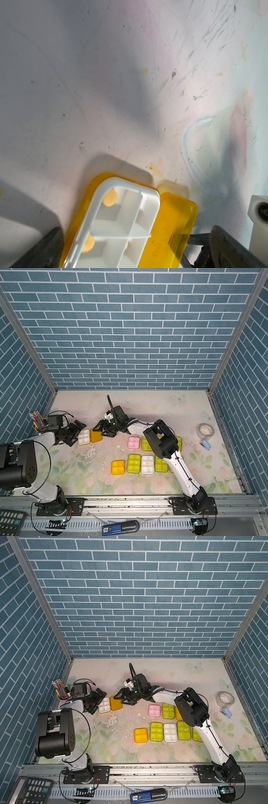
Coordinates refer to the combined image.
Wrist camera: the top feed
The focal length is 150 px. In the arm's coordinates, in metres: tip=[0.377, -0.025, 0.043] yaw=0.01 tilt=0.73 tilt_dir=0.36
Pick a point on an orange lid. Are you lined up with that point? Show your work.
Orange lid: pixel (170, 229)
Going straight down, the gripper lands at: (112, 206)
Error right in the image ≈ 0.052 m
Error up in the image ≈ -0.039 m
Image right, in the arm's axes = (cos(yaw), sin(yaw)) = (cos(0.01), sin(0.01)) = (1.000, 0.010)
Image up, in the arm's axes = (-sin(yaw), cos(yaw)) = (-0.010, 1.000)
Move = error right · image right + error up · image up = 0.052 · (1.000, 0.010) + (-0.039) · (-0.010, 1.000) = (0.052, -0.038) m
Target = tip + move = (0.377, -0.025) + (0.052, -0.038) = (0.429, -0.063) m
Length of the move = √(0.052² + (-0.038)²) = 0.064 m
Lined up (within 0.02 m)? 0.064 ≥ 0.02, so no
